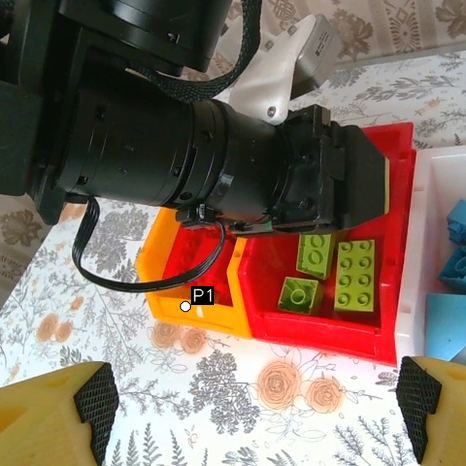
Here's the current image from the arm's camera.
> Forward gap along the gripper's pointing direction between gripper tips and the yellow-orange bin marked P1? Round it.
Roughly 23 cm
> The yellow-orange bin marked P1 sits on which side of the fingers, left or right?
Left
